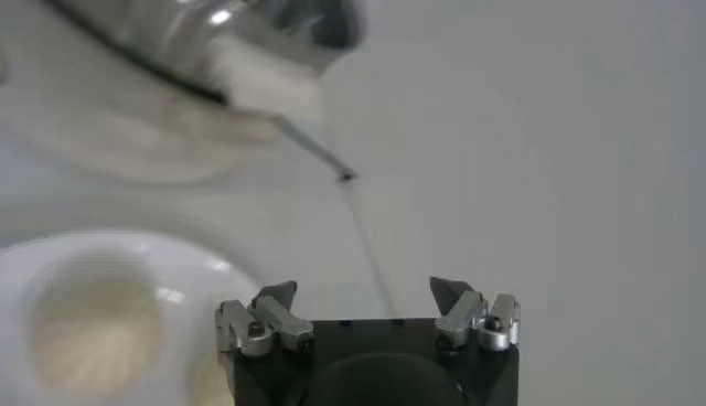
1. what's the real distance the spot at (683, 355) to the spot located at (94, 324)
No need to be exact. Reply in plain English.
Straight line: 74cm.
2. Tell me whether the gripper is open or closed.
The gripper is open.
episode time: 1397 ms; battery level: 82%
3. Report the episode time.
The episode time is 1397 ms.
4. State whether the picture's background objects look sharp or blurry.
Blurry
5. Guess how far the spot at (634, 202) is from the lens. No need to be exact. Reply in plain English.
50cm.
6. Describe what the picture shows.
A black and silver gripper is over a pale surface, with a round white dish holding pale, rounded items at the lower left and a shiny metallic object at the upper left.
